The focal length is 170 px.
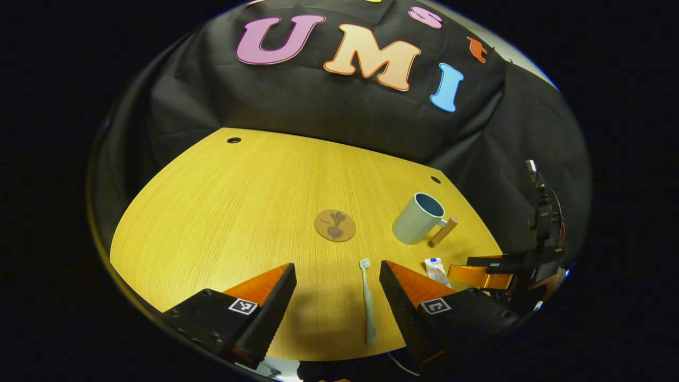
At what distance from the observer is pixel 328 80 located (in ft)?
1.566

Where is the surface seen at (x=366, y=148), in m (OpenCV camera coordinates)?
(0.120, -0.238, 0.710)

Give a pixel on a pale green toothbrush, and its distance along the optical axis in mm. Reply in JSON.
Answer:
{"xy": [367, 300], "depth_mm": 206}

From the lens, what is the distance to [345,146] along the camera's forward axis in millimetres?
692

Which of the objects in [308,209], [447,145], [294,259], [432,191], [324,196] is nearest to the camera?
[294,259]

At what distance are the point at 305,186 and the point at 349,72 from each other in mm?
497

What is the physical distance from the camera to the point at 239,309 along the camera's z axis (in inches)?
2.24

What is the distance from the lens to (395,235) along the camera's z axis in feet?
1.105

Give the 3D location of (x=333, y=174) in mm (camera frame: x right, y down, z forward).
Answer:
(-16, -73, 485)

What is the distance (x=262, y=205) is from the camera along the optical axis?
12.42 inches

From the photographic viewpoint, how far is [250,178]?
0.370 meters

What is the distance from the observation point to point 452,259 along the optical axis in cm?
31.2

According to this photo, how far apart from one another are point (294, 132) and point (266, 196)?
41.9 centimetres

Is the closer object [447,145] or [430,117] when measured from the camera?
[430,117]

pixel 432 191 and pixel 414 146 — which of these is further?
pixel 414 146

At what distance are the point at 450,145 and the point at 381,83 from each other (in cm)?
48.8

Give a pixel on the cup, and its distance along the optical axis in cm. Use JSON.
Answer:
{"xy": [419, 217], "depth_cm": 28.6}

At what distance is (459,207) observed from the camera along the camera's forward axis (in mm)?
527

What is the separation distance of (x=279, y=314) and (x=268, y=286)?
0.024m

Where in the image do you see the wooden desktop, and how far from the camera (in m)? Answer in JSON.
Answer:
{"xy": [238, 212], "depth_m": 0.284}
